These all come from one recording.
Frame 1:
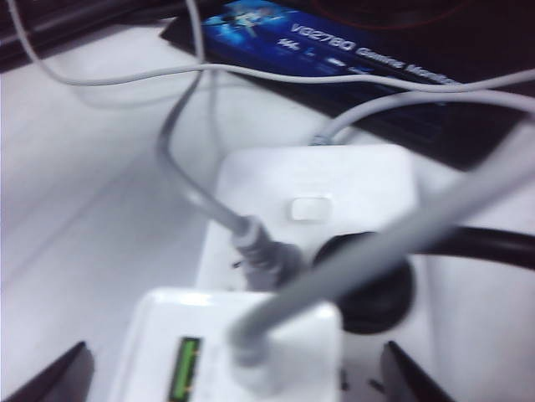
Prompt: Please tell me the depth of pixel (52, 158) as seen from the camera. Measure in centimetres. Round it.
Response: around 26 centimeters

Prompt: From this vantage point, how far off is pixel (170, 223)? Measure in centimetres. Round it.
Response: around 22 centimeters

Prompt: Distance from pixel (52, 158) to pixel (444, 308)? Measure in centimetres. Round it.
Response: around 25 centimeters

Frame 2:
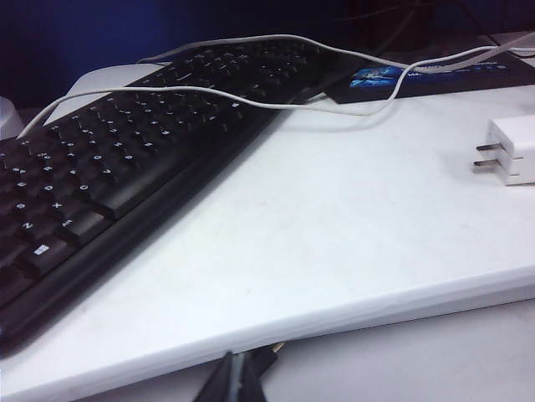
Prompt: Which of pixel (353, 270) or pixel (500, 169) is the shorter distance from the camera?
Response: pixel (353, 270)

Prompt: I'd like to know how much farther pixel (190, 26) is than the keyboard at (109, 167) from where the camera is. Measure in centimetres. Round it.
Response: around 27 centimeters

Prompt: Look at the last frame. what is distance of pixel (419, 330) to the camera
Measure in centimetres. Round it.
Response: around 23 centimeters

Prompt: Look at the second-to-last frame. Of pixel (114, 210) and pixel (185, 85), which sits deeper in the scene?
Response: pixel (185, 85)

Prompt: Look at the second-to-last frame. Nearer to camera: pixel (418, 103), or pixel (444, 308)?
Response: pixel (444, 308)

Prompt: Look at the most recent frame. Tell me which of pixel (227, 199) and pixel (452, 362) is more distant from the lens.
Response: pixel (227, 199)

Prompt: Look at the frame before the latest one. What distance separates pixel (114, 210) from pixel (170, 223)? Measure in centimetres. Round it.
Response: around 4 centimeters

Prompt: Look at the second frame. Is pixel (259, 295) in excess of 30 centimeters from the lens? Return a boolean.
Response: false

